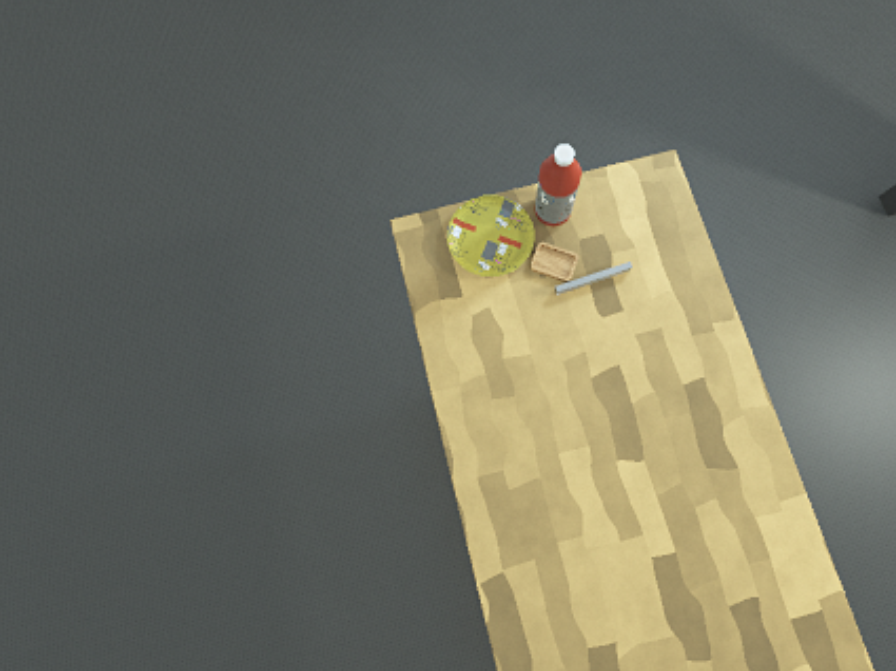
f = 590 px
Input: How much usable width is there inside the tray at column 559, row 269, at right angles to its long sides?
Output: 4.4 centimetres
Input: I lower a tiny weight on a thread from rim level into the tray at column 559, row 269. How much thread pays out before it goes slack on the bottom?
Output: 0.8 centimetres
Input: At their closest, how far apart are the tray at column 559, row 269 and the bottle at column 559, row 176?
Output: 3.9 centimetres
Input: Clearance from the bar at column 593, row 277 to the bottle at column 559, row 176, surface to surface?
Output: 11.3 centimetres
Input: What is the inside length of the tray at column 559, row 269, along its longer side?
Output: 6.6 centimetres
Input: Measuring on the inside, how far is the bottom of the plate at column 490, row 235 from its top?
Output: 1.3 centimetres
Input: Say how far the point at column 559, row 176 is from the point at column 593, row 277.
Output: 20.4 centimetres
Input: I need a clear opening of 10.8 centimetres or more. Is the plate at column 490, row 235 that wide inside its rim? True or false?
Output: True
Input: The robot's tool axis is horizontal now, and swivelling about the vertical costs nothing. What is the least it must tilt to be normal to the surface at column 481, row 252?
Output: 90 degrees
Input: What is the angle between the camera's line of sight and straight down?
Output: 13 degrees
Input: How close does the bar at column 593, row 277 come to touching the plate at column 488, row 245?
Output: 7.1 centimetres
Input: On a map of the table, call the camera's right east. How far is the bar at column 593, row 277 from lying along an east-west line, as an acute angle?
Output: 18 degrees
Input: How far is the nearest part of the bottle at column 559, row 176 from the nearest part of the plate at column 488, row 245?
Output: 1.6 centimetres
